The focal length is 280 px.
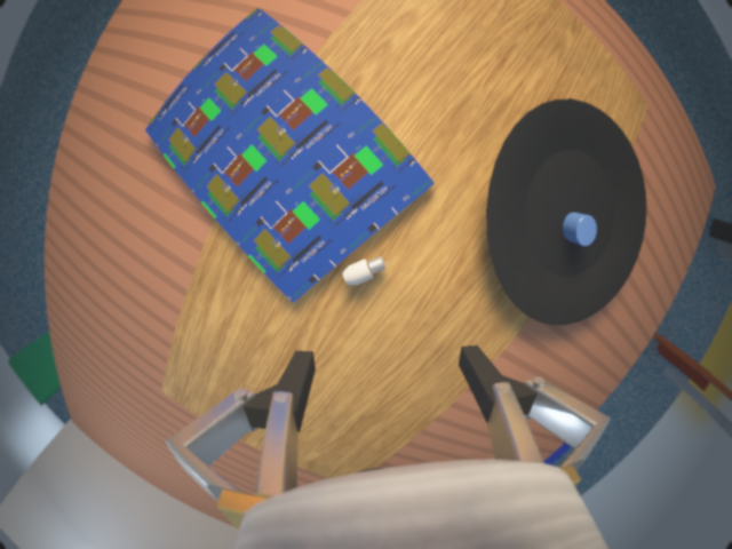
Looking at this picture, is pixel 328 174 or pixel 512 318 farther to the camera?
pixel 512 318

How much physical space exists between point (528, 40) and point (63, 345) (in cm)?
81.4

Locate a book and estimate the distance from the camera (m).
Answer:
(284, 153), 0.205 m

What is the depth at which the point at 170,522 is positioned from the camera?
0.37m

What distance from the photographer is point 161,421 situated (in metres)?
0.33

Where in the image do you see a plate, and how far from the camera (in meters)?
(556, 184), 0.215 meters

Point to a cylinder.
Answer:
(579,229)

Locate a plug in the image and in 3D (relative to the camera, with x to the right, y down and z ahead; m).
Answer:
[363,270], at (-0.002, -0.003, 0.228)

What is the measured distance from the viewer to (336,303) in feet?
0.84

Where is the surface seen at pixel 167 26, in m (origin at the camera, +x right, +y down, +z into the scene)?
(-0.212, -0.264, 0.161)

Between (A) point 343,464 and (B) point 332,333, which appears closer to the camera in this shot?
(B) point 332,333

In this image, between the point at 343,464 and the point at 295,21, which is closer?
the point at 295,21

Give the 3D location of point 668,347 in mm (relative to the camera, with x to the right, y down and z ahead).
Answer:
(2349, 564, 1212)

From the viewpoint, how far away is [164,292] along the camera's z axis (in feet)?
0.83

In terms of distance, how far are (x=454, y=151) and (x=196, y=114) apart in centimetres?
23.0

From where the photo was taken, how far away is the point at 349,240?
22.8cm

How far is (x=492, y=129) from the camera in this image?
20.6cm

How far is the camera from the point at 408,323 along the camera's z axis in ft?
0.86

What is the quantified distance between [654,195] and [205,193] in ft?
1.69

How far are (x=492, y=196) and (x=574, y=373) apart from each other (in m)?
0.28

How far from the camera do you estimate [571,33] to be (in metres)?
0.16
